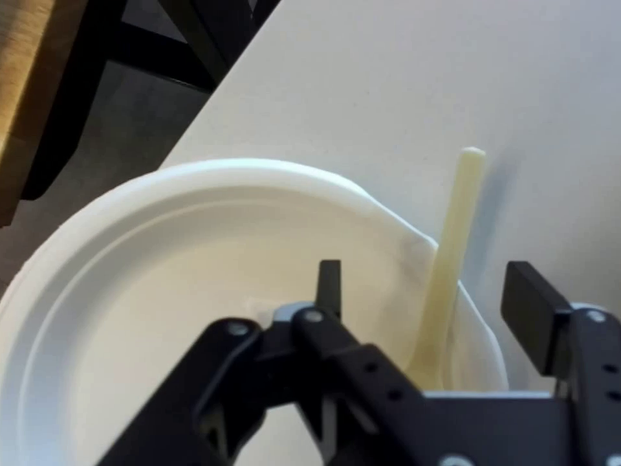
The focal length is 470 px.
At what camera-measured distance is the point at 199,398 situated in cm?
9.3

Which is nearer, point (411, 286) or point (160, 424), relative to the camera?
point (160, 424)

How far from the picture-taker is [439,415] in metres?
0.08

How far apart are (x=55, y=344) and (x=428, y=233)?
17.2cm

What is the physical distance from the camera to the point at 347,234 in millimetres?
206

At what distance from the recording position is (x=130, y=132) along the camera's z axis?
112.4 cm

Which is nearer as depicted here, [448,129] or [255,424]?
[255,424]

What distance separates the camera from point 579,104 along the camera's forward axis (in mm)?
214

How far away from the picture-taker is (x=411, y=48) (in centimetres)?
21.8

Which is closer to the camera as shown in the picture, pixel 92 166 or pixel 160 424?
pixel 160 424

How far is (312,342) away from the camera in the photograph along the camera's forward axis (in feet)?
0.36

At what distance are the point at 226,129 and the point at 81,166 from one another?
3.412 ft

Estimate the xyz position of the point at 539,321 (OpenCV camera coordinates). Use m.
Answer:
(0.066, 0.026, 0.134)

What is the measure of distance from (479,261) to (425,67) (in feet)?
0.31

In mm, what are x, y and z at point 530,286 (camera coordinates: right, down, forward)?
(67, 16, 141)

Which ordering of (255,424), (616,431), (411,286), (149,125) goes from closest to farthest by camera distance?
(616,431) < (255,424) < (411,286) < (149,125)

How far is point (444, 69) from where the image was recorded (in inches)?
8.55

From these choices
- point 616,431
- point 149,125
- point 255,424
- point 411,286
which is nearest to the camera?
point 616,431

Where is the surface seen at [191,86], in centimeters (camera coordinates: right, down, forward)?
(-25.3, -31.5, 103.5)

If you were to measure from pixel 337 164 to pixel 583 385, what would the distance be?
15.1cm

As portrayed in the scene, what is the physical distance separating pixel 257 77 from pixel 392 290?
0.12m

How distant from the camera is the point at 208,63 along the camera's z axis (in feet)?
2.52

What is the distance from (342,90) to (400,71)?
0.093ft
